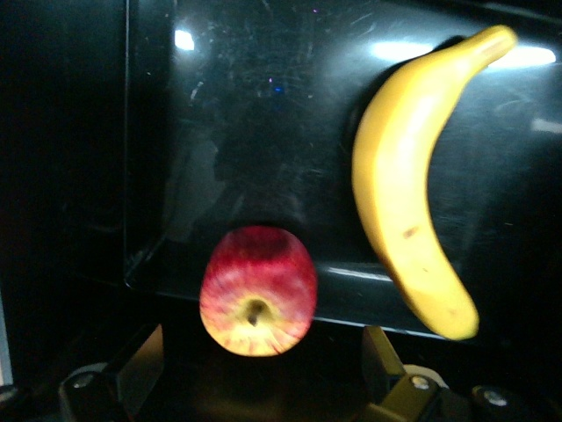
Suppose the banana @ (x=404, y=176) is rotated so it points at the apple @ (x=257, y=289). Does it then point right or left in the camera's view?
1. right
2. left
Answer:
2.
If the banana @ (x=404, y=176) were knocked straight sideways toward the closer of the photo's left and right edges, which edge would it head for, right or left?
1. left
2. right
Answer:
2.
